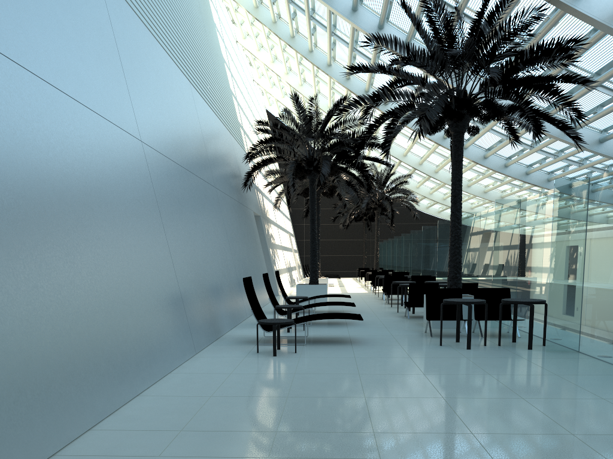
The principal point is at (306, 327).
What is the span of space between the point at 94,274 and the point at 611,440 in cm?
491

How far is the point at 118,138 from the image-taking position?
680 cm

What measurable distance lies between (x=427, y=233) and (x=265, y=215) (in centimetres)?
738

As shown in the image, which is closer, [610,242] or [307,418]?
[307,418]

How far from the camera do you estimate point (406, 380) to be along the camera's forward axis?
6286mm

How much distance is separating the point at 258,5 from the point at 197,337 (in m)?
19.1

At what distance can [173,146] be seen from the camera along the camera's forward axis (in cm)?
953

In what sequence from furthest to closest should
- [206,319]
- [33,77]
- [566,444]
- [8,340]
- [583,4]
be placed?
1. [583,4]
2. [206,319]
3. [33,77]
4. [566,444]
5. [8,340]

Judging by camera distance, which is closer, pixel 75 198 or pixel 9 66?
pixel 9 66

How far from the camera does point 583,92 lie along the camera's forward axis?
1348cm

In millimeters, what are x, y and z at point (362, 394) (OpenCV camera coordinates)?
(607, 735, 5658)

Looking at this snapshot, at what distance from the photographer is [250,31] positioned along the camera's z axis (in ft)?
83.5

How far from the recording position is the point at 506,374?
658 cm

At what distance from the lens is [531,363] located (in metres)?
7.24

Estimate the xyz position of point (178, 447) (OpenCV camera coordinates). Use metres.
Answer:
(-1.00, 0.95, 4.08)

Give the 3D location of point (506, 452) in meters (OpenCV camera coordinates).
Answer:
(1.50, 0.95, 3.93)

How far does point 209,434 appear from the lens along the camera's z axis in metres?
4.39

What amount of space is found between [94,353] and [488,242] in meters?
10.4

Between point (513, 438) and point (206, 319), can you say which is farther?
point (206, 319)

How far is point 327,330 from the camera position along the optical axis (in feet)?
35.1

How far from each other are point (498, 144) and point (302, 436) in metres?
19.7

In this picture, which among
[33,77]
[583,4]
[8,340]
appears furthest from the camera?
[583,4]

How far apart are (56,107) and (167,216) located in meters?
3.04
